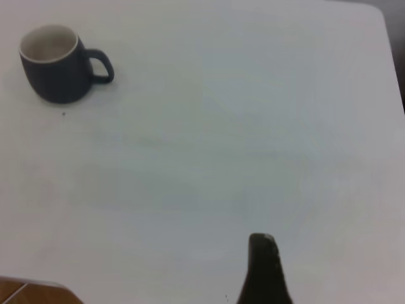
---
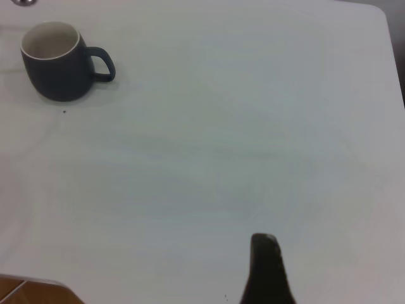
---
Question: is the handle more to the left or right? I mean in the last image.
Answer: Left

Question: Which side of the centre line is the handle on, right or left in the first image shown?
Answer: Left

